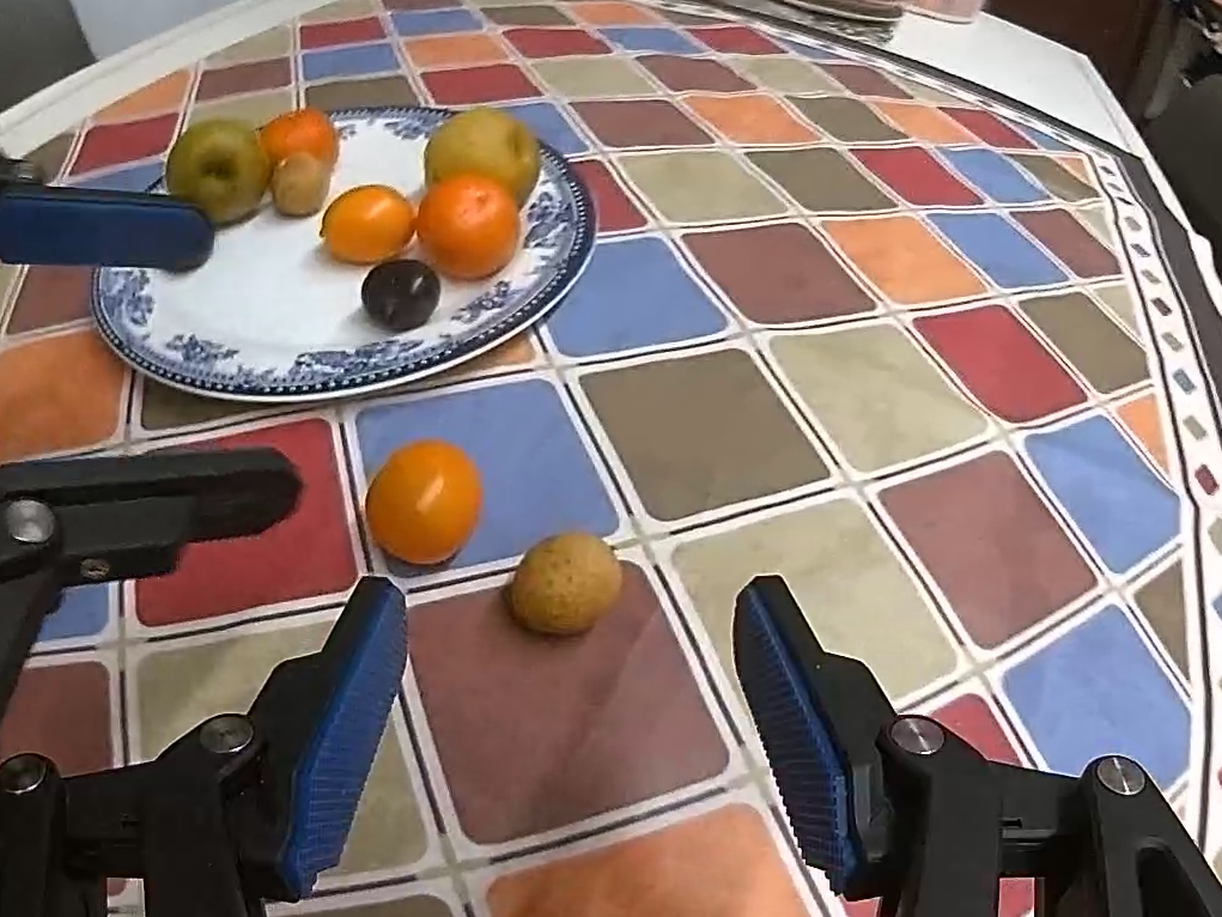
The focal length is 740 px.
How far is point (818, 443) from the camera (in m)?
0.237
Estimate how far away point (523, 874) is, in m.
0.139
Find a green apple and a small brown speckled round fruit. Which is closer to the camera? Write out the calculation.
Green apple: at (216, 165), depth ~ 27.9 cm
Small brown speckled round fruit: at (569, 582), depth ~ 17.1 cm
Comparison: 17.1 < 27.9
Answer: small brown speckled round fruit
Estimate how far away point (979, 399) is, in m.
0.259
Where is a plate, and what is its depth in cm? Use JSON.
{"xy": [269, 322], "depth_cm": 25.7}
